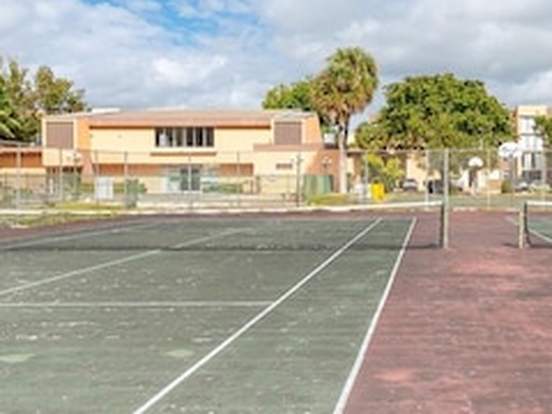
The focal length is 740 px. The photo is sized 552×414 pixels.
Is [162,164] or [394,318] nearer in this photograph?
[394,318]

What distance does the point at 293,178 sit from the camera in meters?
45.7

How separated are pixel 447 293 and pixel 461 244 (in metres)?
8.10

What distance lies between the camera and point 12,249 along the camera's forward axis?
21.6 m

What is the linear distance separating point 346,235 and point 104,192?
865 inches

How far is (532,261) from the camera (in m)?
15.6

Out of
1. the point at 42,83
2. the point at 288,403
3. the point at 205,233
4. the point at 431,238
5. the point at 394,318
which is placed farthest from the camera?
the point at 42,83

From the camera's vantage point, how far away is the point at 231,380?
7138 millimetres

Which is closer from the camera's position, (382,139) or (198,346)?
(198,346)

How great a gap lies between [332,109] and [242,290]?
153 ft

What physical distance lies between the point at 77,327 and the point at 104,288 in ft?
11.2

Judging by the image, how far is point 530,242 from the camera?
64.6 ft

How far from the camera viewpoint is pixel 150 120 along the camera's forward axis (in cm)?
6440

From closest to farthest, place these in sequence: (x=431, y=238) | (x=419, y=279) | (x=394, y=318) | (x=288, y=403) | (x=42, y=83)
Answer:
(x=288, y=403) < (x=394, y=318) < (x=419, y=279) < (x=431, y=238) < (x=42, y=83)

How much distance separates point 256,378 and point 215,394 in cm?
56

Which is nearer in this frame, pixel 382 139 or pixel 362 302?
pixel 362 302

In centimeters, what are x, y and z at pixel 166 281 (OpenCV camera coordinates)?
(-184, 134, 1416)

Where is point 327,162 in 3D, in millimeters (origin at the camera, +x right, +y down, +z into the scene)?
(4450, -3680, 61221)

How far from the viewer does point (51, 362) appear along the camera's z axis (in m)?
8.27

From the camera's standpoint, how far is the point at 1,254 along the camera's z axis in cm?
2036

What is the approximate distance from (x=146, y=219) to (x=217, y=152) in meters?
24.1

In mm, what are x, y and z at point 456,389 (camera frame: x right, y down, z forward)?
(1594, 1617, 6394)

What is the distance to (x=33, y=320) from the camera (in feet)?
35.1
